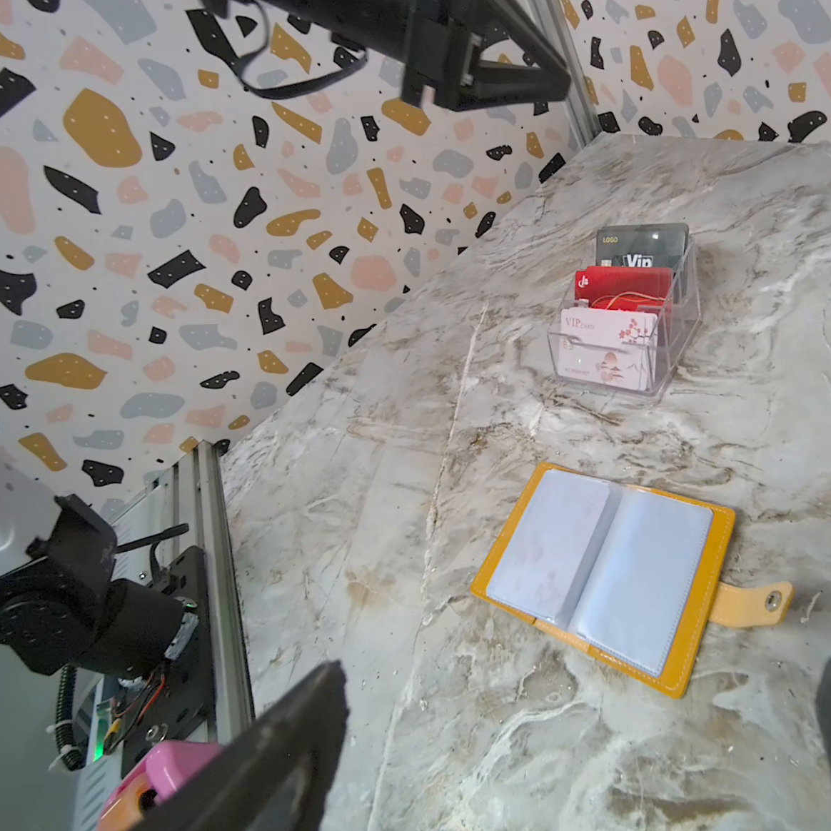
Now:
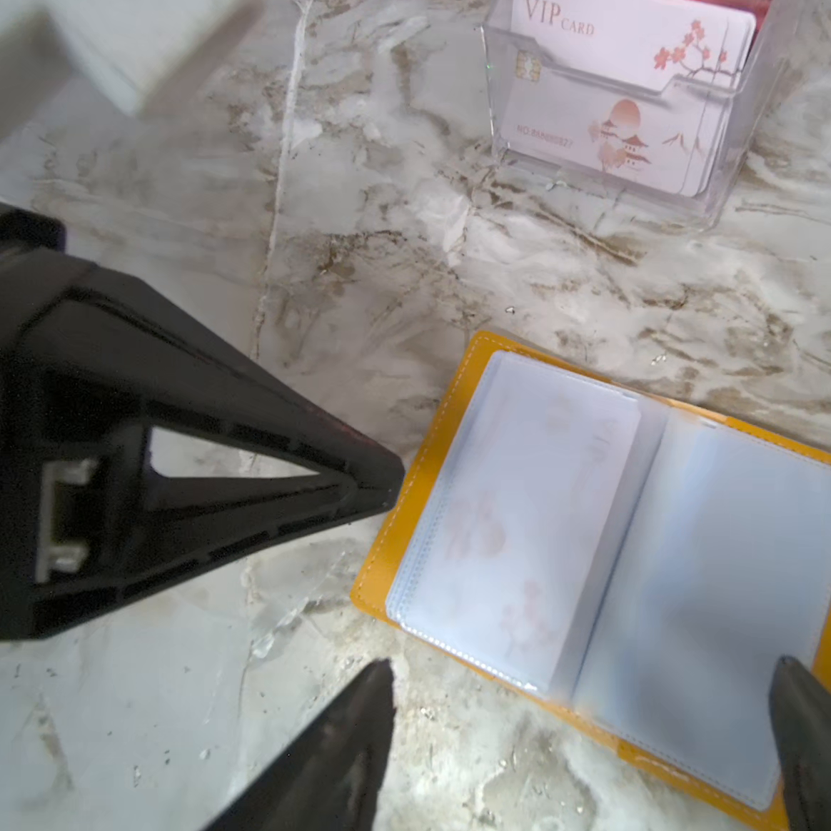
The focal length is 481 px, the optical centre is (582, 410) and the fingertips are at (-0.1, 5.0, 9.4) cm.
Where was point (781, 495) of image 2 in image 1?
[674, 521]
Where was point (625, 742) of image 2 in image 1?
[592, 646]
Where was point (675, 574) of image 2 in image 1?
[622, 563]
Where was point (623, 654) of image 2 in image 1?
[594, 605]
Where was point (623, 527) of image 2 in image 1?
[599, 543]
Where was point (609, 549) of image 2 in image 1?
[591, 553]
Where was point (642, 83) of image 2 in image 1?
[613, 346]
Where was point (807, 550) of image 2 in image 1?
[684, 546]
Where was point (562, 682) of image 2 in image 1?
[562, 617]
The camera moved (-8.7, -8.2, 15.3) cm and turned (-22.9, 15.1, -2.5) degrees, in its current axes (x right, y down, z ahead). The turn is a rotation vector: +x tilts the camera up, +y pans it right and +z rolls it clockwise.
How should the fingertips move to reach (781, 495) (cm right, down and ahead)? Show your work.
Same point in image 1: (674, 521)
Lens distortion: small
Without the rotation = (674, 521) rotated by (22.9, -15.1, 2.5) degrees = (544, 326)
Parallax in x = 544 - 781 = -237 px
Pixels from centre = 544 - 582 = -38 px
Depth = (focal length * move right - pixels from centre * move ahead) / parallax = (481 * (-8.7) - (-38) * 15.3) / (-237) = (-4184.7 - (-581.4)) / (-237) = -3603.3 / (-237) = 15.2 cm
Right of the camera ~ 6.3 cm
Down from the camera ~ 2.5 cm
Offset = (right, down, depth) - fingertips = (6.3, 2.5, 15.2) - (-0.1, 5.0, 9.4) = (6.4, -2.5, 5.8) cm
If I closed now, would that point be between the fingertips? no
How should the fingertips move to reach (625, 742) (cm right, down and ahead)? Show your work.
Same point in image 1: (592, 646)
Lens distortion: small
Without the rotation = (592, 646) rotated by (22.9, -15.1, 2.5) degrees = (461, 437)
Parallax in y = 437 - 742 = -305 px
Pixels from centre = 437 - 410 = 27 px
Depth = (focal length * move down - pixels from centre * move ahead) / parallax = (481 * (-8.2) - 27 * 15.3) / (-305) = (-3944.2 - 413.1) / (-305) = -4357.3 / (-305) = 14.3 cm
Right of the camera ~ 1.3 cm
Down from the camera ~ 9.3 cm
Offset = (right, down, depth) - fingertips = (1.3, 9.3, 14.3) - (-0.1, 5.0, 9.4) = (1.4, 4.3, 4.9) cm
If I closed now, would that point be between the fingertips? no
